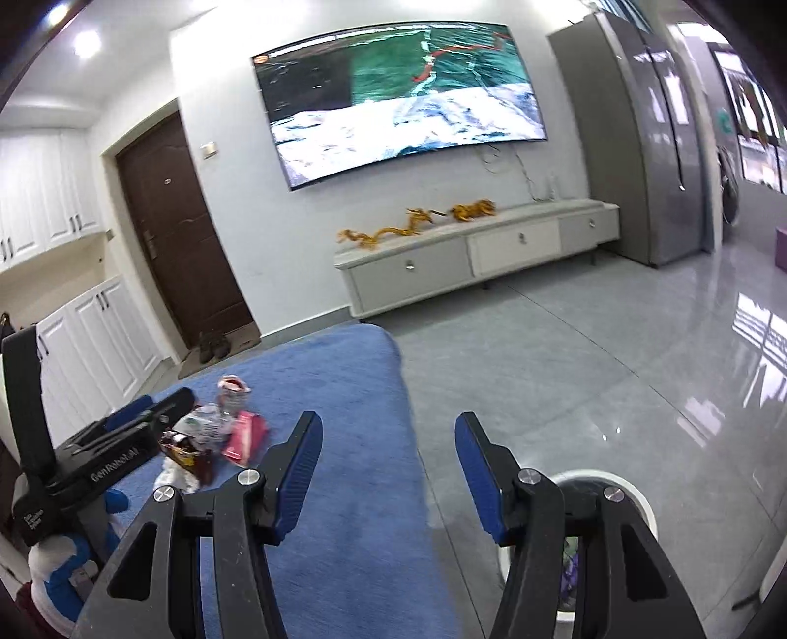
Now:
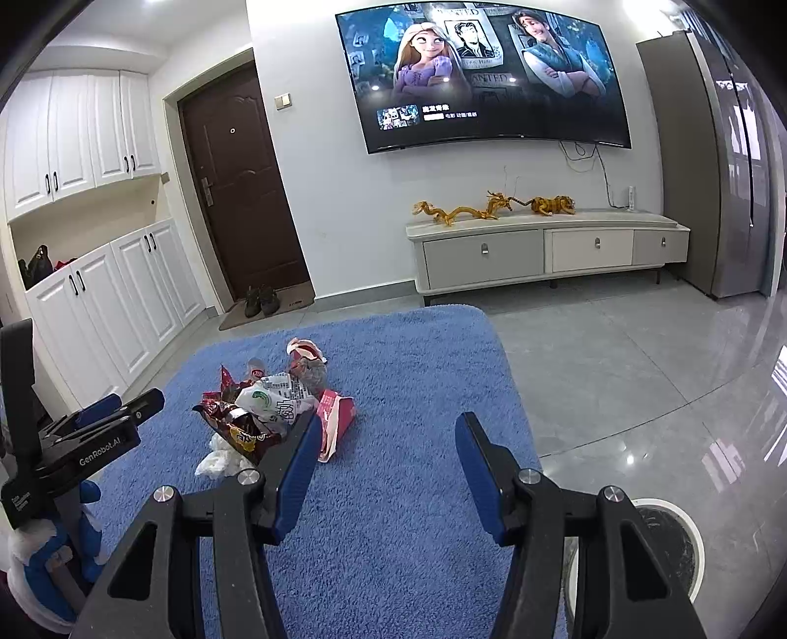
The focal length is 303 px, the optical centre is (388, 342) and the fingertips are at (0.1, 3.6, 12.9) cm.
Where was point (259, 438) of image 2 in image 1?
[196, 454]
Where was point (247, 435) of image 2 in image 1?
[186, 453]
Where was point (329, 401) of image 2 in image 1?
[245, 420]
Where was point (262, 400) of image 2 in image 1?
[194, 425]
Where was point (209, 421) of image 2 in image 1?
[160, 447]
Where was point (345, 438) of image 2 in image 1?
[260, 447]
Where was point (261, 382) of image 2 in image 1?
[195, 412]
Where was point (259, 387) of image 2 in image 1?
[192, 415]
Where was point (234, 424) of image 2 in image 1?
[177, 446]
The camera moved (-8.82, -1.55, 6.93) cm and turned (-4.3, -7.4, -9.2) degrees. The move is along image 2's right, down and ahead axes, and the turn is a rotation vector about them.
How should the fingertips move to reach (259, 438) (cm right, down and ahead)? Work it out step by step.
In image 1: (196, 454)
Lens distortion: too large to triangulate
Depth by eye: about 25.9 cm
Right of the camera: about -12.2 cm
Down from the camera: about 9.1 cm
From the fingertips = (right, down, depth) - fingertips = (-12.2, 9.1, 25.9) - (0.1, 3.6, 12.9) = (-12.3, 5.5, 13.0) cm
Would closing now pinch that exact spot? no
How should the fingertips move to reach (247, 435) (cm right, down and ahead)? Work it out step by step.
In image 1: (186, 453)
Lens distortion: too large to triangulate
Depth by eye: about 25.4 cm
Right of the camera: about -13.4 cm
Down from the camera: about 8.8 cm
From the fingertips = (right, down, depth) - fingertips = (-13.4, 8.8, 25.4) - (0.1, 3.6, 12.9) = (-13.5, 5.2, 12.5) cm
Would closing now pinch that exact spot? no
